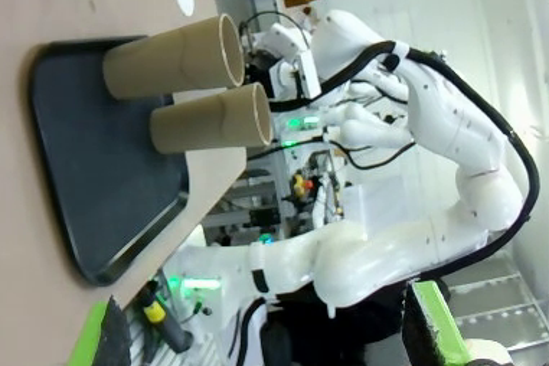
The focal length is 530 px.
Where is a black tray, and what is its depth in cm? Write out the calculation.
Pixel: (118, 190)
Endpoints: (86, 41), (135, 256)
Apparent size = √((135 - 86)² + (256 - 41)²) = 221 px
Real size ≈ 26.1 cm
Distance = focal length · real size / apparent size = 530 · 26.1 / 221 = 62.6 cm
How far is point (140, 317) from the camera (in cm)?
88.7
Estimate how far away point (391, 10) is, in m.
5.215
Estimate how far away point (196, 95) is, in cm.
94.3
